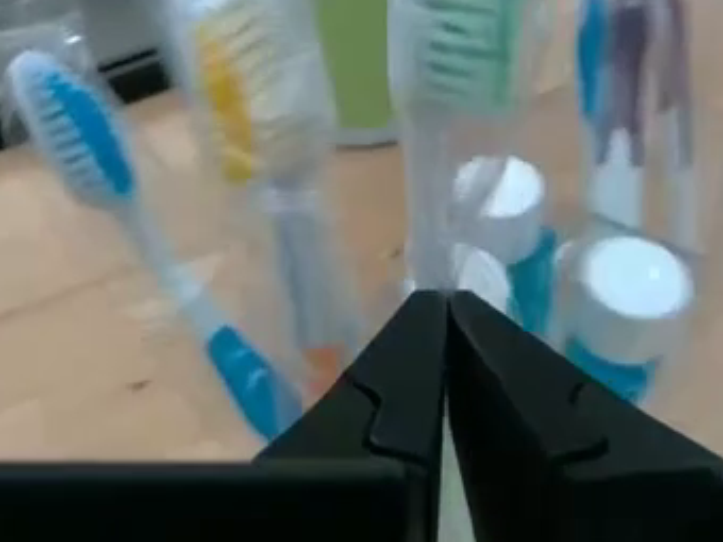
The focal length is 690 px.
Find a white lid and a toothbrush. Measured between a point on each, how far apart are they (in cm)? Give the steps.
White lid: at (636, 285), depth: about 15.0 cm
Toothbrush: at (60, 103), depth: about 11.3 cm
Offset in the image plane: about 11.4 cm
Depth offset = 15.0 - 11.3 = 3.7 cm
Distance = sqrt(offset in the image plane^2 + depth offset^2) = sqrt(11.4^2 + 3.7^2) = 12.0 cm
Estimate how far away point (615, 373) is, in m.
0.16
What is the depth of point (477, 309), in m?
0.10
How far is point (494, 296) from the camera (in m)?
0.15
